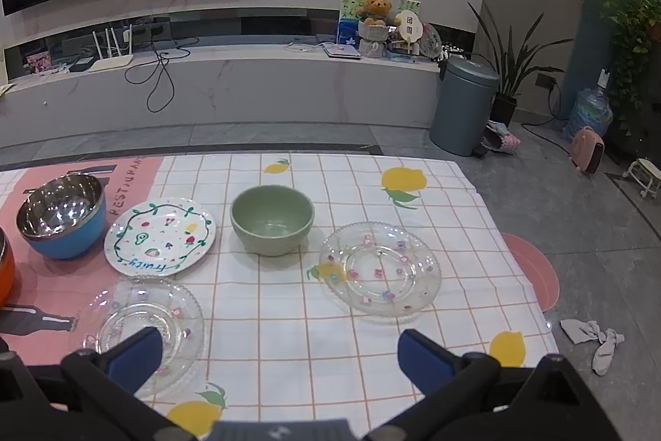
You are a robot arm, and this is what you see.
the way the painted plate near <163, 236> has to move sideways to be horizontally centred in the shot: right.
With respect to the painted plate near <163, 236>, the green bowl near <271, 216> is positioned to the right in the frame.
